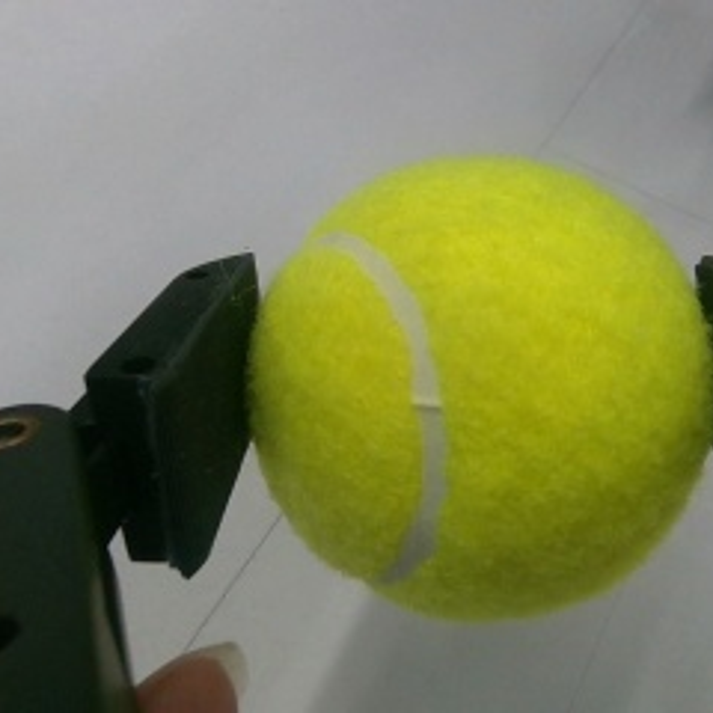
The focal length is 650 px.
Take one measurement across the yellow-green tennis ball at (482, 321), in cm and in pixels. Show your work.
Actual span: about 6.6 cm
Edge pixels: (482, 158), (482, 616)
Span in pixels = 616 - 158 = 458 px
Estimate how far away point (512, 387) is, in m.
0.080
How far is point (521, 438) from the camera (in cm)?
8.0
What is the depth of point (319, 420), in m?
0.087
